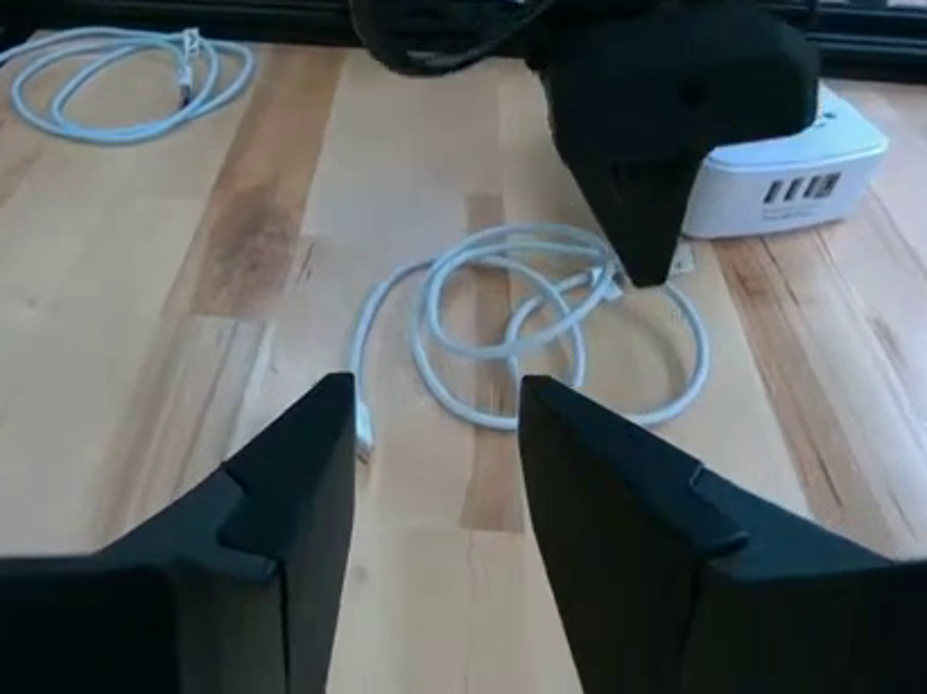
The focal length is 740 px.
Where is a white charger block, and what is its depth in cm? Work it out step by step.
Location: (783, 184)
Opposite edges: (689, 237), (874, 127)
Size in the image = sqrt((874 - 689)^2 + (237 - 127)^2) = 215 px
Physical size ≈ 9.6 cm
Distance = focal length * physical size / size in the image = 740 * 9.6 / 215 = 33.0 cm
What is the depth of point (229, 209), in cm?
34.0
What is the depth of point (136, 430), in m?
0.25
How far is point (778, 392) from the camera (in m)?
0.27
